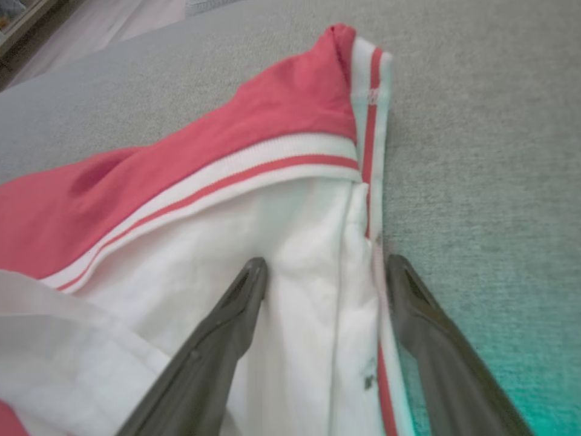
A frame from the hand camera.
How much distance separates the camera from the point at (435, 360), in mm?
64 millimeters.
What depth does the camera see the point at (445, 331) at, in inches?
2.6 inches.
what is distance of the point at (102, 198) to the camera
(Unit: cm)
13.2 centimeters.
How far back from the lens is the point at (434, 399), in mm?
61 millimeters.
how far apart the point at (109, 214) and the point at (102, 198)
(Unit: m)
0.008 meters.
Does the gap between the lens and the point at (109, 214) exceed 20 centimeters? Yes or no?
No.
